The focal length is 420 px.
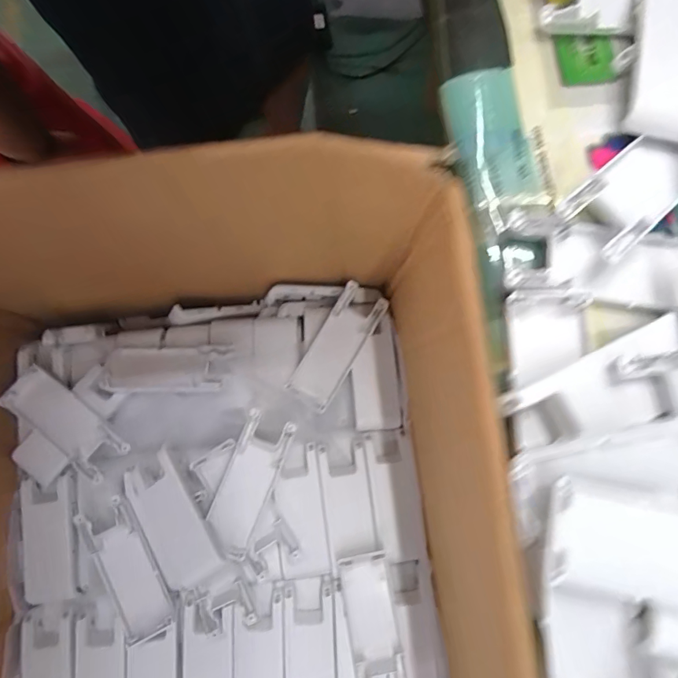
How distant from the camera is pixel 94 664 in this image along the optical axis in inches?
12.61

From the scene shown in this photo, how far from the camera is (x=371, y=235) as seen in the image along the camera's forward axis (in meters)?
0.263

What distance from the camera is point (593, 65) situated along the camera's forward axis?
243 millimetres

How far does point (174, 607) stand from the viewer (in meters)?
0.328

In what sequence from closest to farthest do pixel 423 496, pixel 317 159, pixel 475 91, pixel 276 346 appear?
1. pixel 317 159
2. pixel 475 91
3. pixel 423 496
4. pixel 276 346

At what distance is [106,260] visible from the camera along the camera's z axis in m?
0.338

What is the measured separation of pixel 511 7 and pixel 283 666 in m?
0.468

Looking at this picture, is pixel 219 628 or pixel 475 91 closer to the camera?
pixel 475 91

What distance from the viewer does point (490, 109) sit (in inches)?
9.28

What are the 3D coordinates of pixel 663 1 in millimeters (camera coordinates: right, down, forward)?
(172, -179, 225)

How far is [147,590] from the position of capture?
1.061ft

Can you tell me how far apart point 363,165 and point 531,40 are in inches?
5.63

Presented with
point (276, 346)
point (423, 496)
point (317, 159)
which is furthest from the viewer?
point (276, 346)

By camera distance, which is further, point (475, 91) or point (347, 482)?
point (347, 482)

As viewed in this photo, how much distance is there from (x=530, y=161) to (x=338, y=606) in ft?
1.092

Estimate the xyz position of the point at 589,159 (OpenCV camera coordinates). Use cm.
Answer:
(13.6, -9.7, 22.9)

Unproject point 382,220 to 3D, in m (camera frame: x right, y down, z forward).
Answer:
(0.025, -0.068, 0.241)

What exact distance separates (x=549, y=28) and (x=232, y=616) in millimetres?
445

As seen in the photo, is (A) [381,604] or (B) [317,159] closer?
(B) [317,159]

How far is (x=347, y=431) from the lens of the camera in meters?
0.359

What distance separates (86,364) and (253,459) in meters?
0.179

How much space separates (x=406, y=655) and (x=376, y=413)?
7.12 inches

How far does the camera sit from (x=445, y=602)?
300mm
